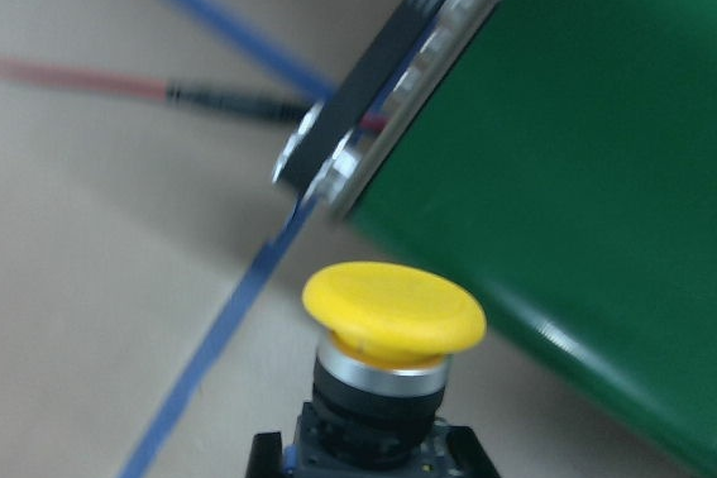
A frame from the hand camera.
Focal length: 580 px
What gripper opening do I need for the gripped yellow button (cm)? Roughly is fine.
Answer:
About 4 cm.
